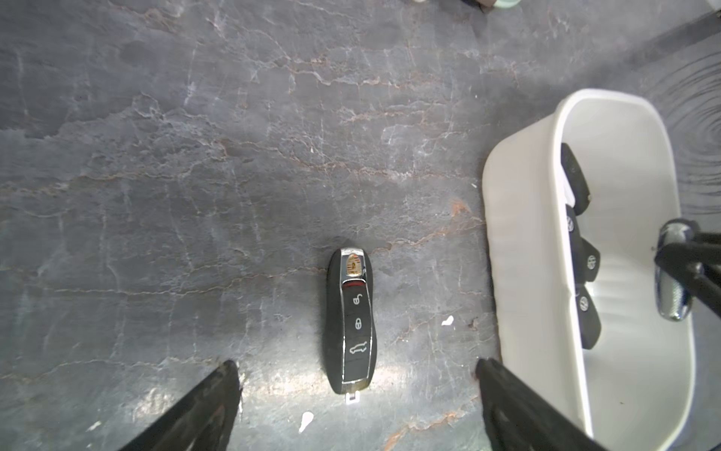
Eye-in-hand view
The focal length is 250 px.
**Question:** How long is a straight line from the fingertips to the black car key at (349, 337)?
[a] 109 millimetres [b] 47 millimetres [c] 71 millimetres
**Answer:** b

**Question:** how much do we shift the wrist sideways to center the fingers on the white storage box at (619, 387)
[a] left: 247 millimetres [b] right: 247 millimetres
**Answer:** b

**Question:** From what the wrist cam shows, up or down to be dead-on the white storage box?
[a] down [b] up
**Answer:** a

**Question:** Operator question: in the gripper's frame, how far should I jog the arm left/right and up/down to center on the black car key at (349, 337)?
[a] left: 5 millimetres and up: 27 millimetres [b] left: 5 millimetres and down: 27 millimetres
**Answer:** b

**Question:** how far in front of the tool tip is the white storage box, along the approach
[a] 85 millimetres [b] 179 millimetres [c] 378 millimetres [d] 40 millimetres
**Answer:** a

